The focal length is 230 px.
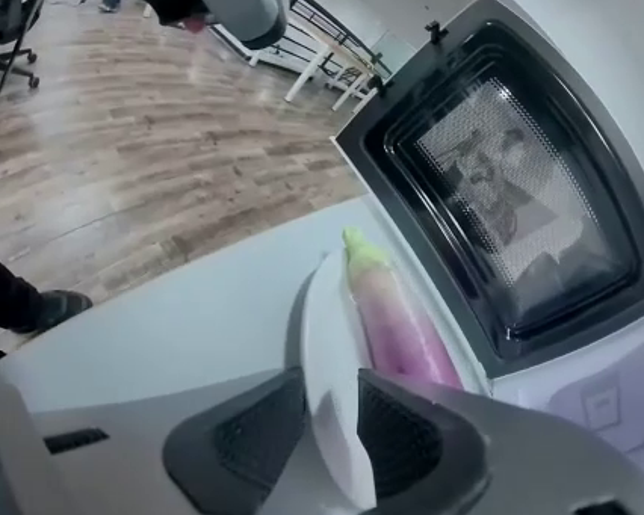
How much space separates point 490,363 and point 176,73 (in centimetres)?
255.6

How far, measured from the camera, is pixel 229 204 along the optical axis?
118.5 centimetres

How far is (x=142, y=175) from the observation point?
0.93m

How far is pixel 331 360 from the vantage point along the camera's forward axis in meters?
0.12

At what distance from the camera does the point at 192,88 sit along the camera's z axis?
4.894 ft

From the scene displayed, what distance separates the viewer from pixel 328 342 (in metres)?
0.13

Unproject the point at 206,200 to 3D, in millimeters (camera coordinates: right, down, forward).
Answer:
(-597, -297, 1102)

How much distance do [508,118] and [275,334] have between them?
10.51 inches

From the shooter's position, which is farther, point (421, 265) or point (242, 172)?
point (242, 172)

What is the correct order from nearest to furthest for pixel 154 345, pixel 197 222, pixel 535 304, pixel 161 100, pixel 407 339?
1. pixel 154 345
2. pixel 407 339
3. pixel 535 304
4. pixel 197 222
5. pixel 161 100

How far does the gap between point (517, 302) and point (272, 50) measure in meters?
3.93

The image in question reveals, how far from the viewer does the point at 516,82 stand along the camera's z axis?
140 millimetres

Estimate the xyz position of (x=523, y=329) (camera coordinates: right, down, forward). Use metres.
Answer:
(0.211, 0.076, 0.186)

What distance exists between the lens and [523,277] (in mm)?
185

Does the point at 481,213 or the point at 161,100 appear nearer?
the point at 481,213

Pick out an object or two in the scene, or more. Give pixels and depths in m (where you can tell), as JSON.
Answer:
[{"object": "bench", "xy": [154, 317], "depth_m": 0.087}, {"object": "plate", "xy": [328, 333], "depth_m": 0.130}, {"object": "door glass", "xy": [516, 204]}]

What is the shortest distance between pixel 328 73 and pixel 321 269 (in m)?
4.59

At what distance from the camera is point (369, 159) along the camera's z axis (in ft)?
0.81
